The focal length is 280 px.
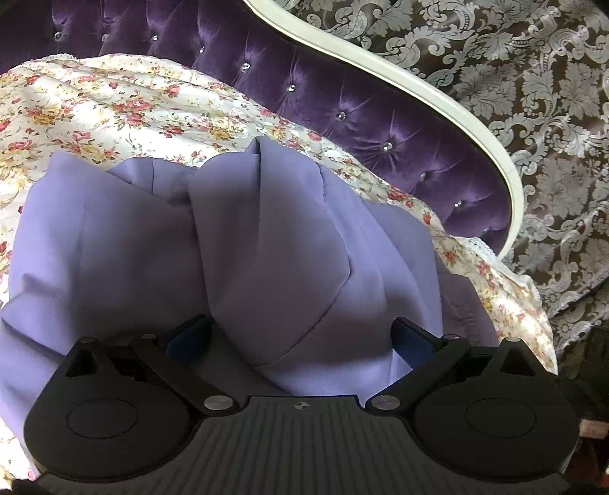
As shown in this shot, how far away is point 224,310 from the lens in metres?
0.126

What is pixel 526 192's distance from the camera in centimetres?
44.9

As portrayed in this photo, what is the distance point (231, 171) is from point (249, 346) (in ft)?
0.319

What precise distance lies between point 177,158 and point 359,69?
0.331 meters

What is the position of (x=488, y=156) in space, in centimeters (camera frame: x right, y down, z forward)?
(34.1, -17.7, 41.0)

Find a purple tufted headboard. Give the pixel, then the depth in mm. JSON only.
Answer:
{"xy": [343, 103], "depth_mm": 398}

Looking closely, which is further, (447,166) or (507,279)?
(507,279)

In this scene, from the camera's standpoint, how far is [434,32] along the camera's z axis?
0.303 m

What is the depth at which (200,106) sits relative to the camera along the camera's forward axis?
316 millimetres

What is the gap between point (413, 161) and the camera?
428mm

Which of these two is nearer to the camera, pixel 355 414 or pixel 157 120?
pixel 355 414

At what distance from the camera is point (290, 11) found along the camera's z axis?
1.153ft

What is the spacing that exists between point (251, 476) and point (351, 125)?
18.02 inches

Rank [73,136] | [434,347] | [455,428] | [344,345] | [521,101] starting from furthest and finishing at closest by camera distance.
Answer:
[521,101]
[73,136]
[344,345]
[434,347]
[455,428]

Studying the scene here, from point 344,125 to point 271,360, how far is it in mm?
399

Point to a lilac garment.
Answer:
(267, 244)

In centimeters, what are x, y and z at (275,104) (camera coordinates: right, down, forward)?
(-4.2, -24.4, 41.4)

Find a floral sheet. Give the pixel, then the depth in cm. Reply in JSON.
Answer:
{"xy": [114, 110], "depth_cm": 20.9}

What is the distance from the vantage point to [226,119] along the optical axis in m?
0.317

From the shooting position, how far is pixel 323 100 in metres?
0.401
